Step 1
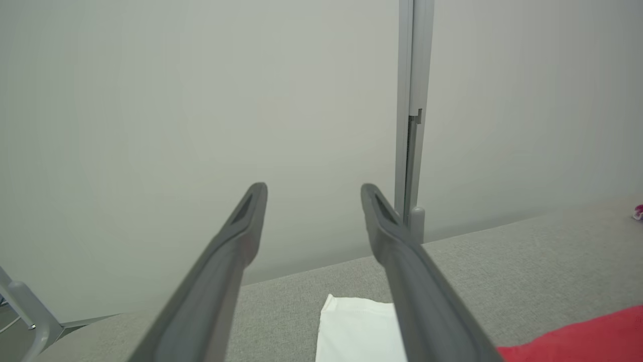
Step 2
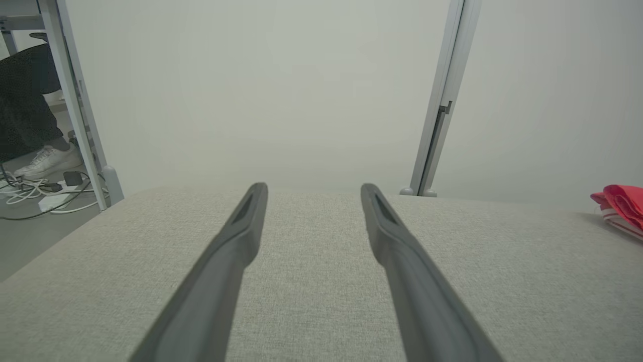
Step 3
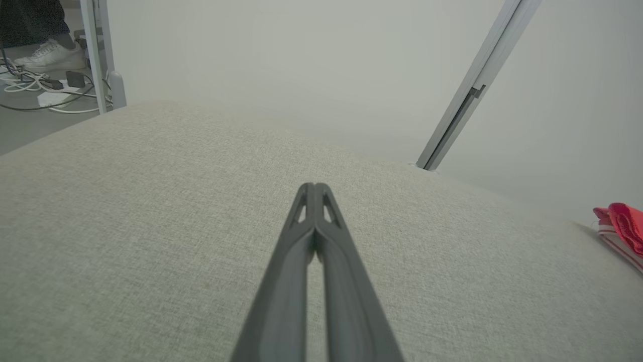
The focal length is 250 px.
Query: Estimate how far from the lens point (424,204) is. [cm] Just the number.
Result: 33.3
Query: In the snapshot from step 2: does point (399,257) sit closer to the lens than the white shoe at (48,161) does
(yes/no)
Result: yes
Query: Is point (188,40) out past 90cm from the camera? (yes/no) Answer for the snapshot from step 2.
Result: no
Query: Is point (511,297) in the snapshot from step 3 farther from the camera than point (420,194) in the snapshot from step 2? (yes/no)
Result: no
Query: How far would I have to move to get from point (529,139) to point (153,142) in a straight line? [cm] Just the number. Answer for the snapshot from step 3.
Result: 87.2
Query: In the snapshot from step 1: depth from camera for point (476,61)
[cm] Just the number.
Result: 53.2
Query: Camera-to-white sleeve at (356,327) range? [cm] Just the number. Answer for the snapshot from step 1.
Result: 26.7
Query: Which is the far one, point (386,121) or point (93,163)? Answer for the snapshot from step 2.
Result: point (93,163)
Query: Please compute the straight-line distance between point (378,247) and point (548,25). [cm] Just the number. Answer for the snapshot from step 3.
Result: 68.0
